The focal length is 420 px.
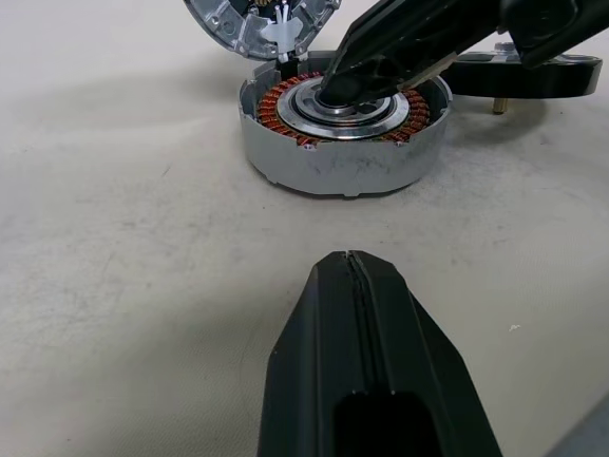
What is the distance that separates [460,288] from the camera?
5.41 inches

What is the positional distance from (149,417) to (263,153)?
0.104 metres

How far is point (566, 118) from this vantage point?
216 millimetres

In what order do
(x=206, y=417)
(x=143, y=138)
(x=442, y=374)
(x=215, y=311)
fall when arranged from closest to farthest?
(x=442, y=374) → (x=206, y=417) → (x=215, y=311) → (x=143, y=138)

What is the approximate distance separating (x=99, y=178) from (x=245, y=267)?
0.089 meters

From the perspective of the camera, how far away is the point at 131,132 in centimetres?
21.4

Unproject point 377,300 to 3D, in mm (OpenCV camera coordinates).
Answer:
(12, 12, 70)

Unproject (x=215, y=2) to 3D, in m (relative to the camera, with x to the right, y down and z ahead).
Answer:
(-0.040, -0.100, 0.183)

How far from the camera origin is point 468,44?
13.8 cm

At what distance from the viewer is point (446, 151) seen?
0.643 ft

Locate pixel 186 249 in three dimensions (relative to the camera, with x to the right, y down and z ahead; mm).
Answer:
(-44, 8, 154)

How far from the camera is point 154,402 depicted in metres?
0.112

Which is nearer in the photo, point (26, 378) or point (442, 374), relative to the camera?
point (442, 374)

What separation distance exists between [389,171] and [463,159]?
0.170 feet

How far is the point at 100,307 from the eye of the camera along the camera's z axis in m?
0.136

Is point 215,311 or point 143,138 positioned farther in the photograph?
point 143,138

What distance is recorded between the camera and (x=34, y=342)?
12.7 centimetres

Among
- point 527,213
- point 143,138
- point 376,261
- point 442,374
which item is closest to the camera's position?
point 442,374

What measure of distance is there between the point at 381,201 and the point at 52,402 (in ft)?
0.429

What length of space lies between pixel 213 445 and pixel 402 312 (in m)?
0.067

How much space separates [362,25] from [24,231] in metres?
0.153

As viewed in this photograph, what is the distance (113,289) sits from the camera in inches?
5.55

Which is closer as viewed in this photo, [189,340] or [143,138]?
[189,340]
